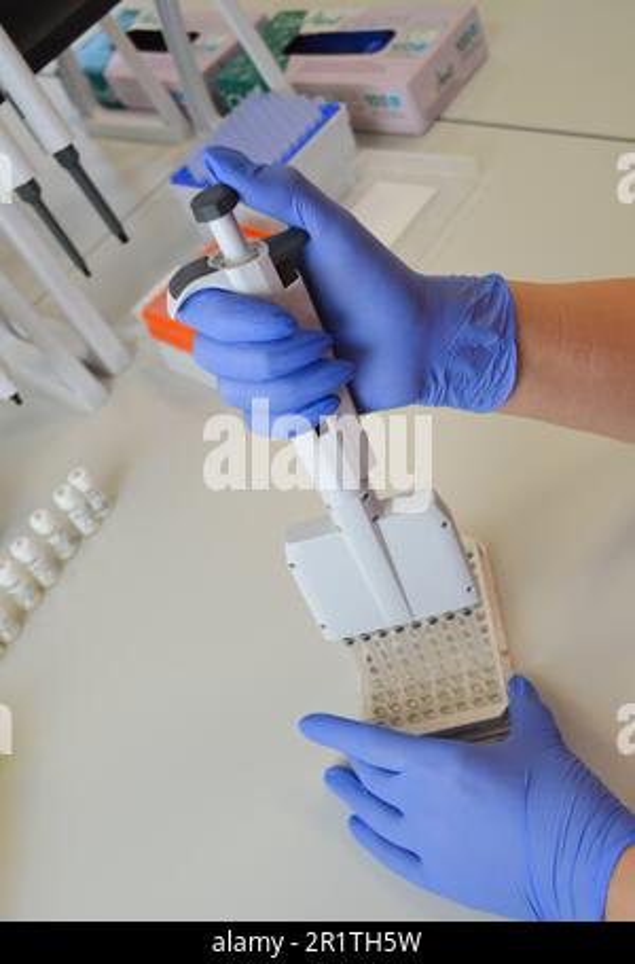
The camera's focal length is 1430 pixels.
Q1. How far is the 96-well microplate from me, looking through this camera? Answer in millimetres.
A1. The depth is 717 mm.

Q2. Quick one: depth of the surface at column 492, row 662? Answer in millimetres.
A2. Approximately 711 mm.

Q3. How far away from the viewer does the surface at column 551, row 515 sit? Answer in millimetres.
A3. It's roughly 761 mm from the lens.

